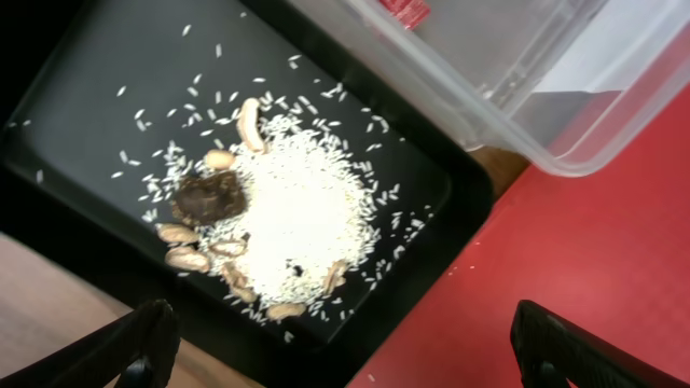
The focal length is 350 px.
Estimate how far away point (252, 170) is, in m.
0.223
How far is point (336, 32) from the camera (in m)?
0.210
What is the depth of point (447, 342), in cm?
26.7
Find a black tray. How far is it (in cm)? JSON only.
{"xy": [123, 47], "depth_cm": 20.4}
